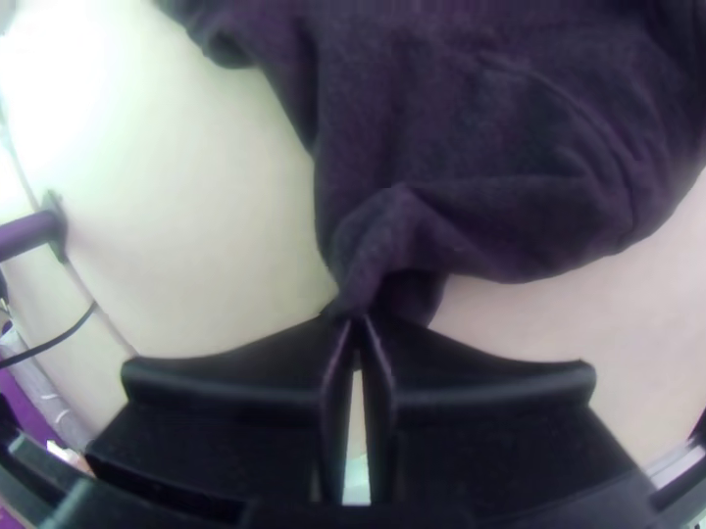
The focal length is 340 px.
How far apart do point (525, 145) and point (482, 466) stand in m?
0.101

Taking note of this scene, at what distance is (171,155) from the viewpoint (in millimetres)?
150

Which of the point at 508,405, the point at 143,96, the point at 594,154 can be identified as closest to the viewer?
the point at 508,405

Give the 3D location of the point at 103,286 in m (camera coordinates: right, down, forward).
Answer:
(-0.191, 0.023, 0.207)

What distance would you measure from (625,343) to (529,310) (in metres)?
0.066

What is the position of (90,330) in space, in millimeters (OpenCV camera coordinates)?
(-243, 70, 239)

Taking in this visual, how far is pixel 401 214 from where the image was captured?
105 millimetres

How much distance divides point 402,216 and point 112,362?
30.0 centimetres

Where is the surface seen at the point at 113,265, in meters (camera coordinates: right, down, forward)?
(-0.168, 0.006, 0.194)

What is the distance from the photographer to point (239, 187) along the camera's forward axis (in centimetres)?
14.7

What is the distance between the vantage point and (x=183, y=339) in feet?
0.646

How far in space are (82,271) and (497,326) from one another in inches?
11.59

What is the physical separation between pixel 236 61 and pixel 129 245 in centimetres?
13.5

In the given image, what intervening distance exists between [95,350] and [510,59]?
0.381 m

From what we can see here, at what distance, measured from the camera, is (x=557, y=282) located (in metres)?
0.128

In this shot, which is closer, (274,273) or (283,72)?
(283,72)

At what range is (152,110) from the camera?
0.143m

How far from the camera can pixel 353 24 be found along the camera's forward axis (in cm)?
9.7

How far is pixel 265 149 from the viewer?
137 millimetres

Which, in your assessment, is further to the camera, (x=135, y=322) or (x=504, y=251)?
(x=135, y=322)

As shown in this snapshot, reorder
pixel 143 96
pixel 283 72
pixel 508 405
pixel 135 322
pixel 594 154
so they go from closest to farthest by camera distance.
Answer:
pixel 508 405
pixel 594 154
pixel 283 72
pixel 143 96
pixel 135 322

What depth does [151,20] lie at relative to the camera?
0.124m

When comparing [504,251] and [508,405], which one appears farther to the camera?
[504,251]
